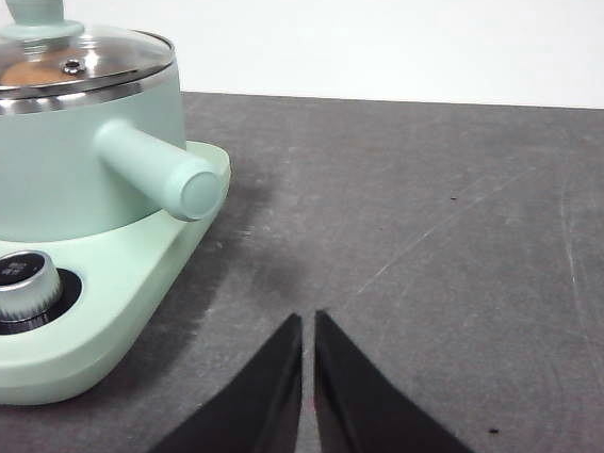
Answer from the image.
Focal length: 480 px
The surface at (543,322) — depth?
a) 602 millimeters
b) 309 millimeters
b) 309 millimeters
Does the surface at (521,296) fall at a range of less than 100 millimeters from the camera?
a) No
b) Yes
a) No
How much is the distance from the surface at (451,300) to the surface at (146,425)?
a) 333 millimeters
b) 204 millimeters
b) 204 millimeters
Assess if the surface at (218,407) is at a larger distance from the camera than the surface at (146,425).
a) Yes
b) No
b) No
